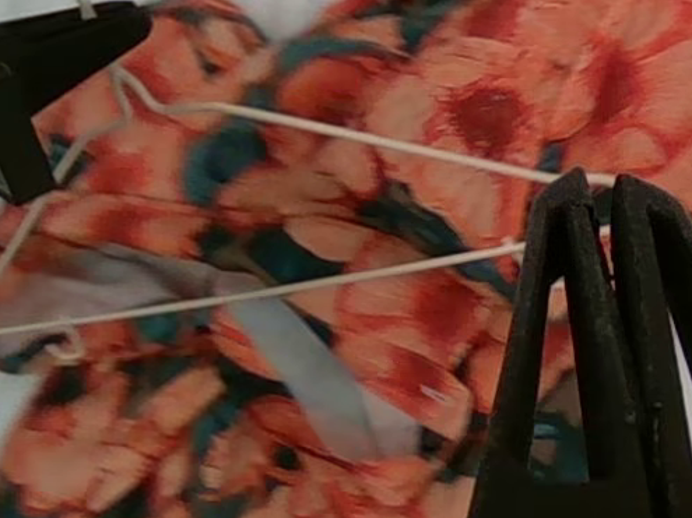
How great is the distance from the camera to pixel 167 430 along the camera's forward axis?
0.535 m

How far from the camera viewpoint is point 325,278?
473 millimetres

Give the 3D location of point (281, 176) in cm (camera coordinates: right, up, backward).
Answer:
(-3.2, 4.4, -49.2)

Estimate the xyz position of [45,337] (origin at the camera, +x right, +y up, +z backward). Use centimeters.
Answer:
(-17.8, -4.7, -59.1)

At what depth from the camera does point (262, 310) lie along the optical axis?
0.510m

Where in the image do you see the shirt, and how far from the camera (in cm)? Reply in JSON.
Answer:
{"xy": [536, 55], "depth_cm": 41.6}

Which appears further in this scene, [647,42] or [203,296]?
[203,296]

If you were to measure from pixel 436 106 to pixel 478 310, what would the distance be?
10.5 centimetres

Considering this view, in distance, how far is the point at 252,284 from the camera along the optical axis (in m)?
0.507

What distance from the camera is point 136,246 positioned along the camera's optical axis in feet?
1.784

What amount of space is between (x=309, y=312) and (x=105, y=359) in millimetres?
157

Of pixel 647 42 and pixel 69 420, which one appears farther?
pixel 69 420

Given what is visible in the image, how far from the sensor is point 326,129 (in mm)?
473

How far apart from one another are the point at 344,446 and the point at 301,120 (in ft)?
0.558

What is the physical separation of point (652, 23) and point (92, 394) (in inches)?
15.15

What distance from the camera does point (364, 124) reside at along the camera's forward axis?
47.2cm

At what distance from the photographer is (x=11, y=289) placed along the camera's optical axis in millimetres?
594
